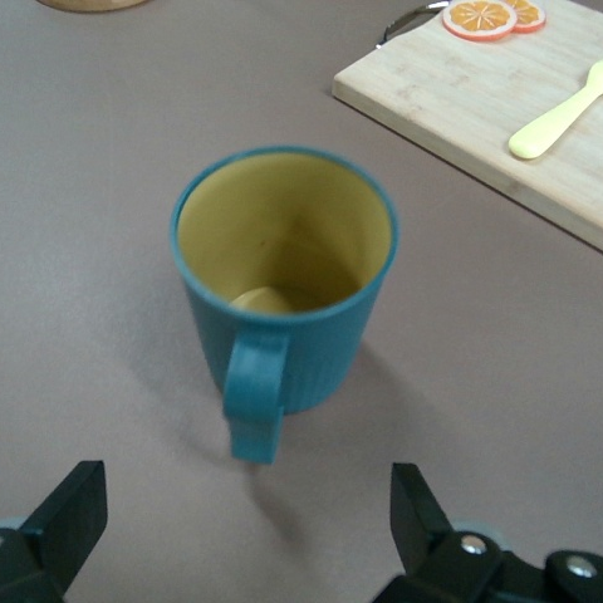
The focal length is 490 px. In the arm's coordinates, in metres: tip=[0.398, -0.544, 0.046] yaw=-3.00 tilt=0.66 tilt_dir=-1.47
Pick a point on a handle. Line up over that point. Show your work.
Handle: at (254, 408)
Spot straight below the gripper: (252, 518)
Gap right in the image: about 0.002 m
Gap up in the image: about 0.020 m
Image right, in the arm's axes = (cos(yaw), sin(yaw)) = (cos(-3.00), sin(-3.00)) = (-0.990, -0.141)
Image up, in the arm's axes = (-sin(yaw), cos(yaw)) = (0.141, -0.990)
Move = gap right * image right + gap up * image up = 0.002 * (-0.990, -0.141) + 0.020 * (0.141, -0.990) = (0.001, -0.020) m
New position = tip + move = (0.398, -0.544) + (0.001, -0.020) = (0.399, -0.564) m
Distance to move = sqrt(0.001^2 + (-0.020)^2) = 0.02002 m
Lined up before moving (within 0.02 m)? 0.02002 >= 0.02, so no
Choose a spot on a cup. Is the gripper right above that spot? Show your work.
Cup: at (284, 231)
Spot straight below the gripper: (252, 518)
Gap right in the image: about 0.015 m
Gap up in the image: about 0.116 m
Image right, in the arm's axes = (cos(yaw), sin(yaw)) = (cos(-3.00), sin(-3.00)) = (-0.990, -0.141)
Image up, in the arm's axes = (-sin(yaw), cos(yaw)) = (0.141, -0.990)
Move = gap right * image right + gap up * image up = 0.015 * (-0.990, -0.141) + 0.116 * (0.141, -0.990) = (0.002, -0.117) m
New position = tip + move = (0.398, -0.544) + (0.002, -0.117) = (0.400, -0.661) m
Distance to move = sqrt(0.002^2 + (-0.117)^2) = 0.117 m
Lined up (within 0.02 m)? 0.117 >= 0.02, so no
